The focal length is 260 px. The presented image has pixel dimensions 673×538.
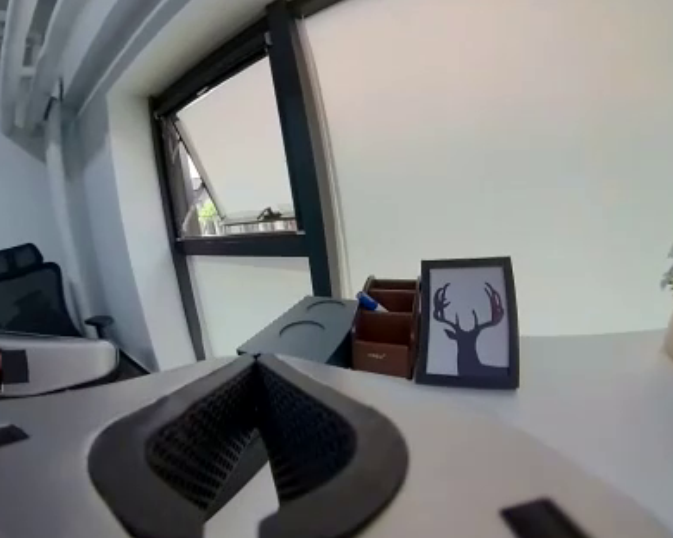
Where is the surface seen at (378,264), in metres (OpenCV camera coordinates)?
(0.142, -0.013, 0.904)

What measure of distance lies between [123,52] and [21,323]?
146.3cm

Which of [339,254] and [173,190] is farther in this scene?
[173,190]

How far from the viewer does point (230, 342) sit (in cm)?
137.3

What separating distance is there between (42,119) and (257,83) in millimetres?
1600

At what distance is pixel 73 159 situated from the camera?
1110mm

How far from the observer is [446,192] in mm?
751

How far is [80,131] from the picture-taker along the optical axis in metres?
1.02

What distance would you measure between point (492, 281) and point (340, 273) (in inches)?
22.46

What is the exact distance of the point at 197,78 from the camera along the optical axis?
2.833 feet

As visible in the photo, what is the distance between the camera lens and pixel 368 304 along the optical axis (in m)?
0.46

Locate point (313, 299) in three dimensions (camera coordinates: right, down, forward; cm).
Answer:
(-5.0, 6.7, 58.6)

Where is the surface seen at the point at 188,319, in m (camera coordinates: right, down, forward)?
(-0.840, 0.326, 1.363)

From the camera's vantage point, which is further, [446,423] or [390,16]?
[390,16]

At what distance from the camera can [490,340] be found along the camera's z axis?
391 millimetres

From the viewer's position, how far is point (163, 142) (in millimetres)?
1071

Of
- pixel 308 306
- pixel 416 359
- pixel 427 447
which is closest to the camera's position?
pixel 427 447

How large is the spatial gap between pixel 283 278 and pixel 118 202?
90.6 centimetres

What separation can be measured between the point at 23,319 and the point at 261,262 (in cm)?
127.7

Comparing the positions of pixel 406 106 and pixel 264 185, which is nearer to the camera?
pixel 406 106

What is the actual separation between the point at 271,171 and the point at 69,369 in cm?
109.0

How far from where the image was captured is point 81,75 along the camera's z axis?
0.73 m

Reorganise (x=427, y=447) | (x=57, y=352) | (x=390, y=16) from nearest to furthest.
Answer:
1. (x=57, y=352)
2. (x=427, y=447)
3. (x=390, y=16)
